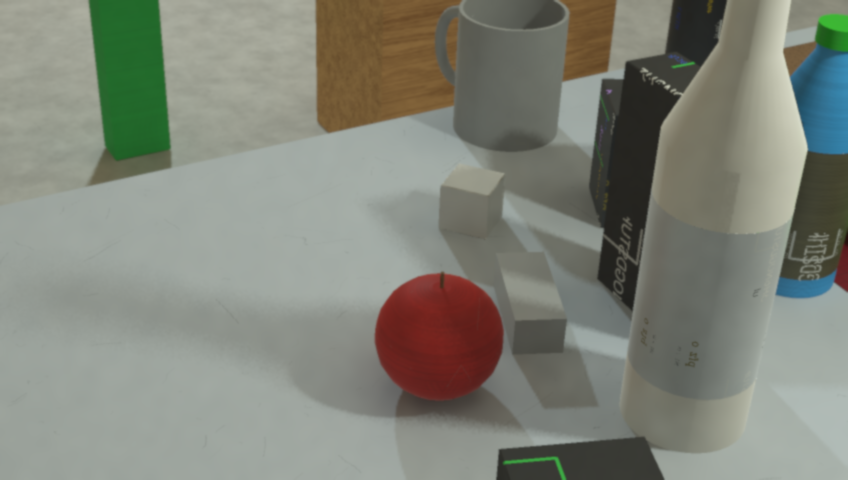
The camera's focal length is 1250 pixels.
Estimate depth: the cube at [471, 201].
1. 193.4 centimetres 2. 883.0 centimetres 3. 413.2 centimetres 4. 90.5 centimetres
4
How far is the spot at [748, 50] from me, looking through this camera?
1. 40.2 centimetres 2. 61.7 centimetres
2
the depth at the mug at [506, 71]?
1. 140.6 centimetres 2. 198.1 centimetres 3. 99.7 centimetres
3
what is distance of the block at [529, 303] to the camera
1. 50.8 centimetres 2. 80.2 centimetres 3. 126.7 centimetres
2
How far away from the viewer does the spot at [606, 325] sit?
1. 83.1 centimetres 2. 23.6 centimetres 3. 44.3 centimetres
1
What's the distance between the mug at [506, 71] and the cube at [471, 201]?
1. 30.0 centimetres 2. 14.5 centimetres
2
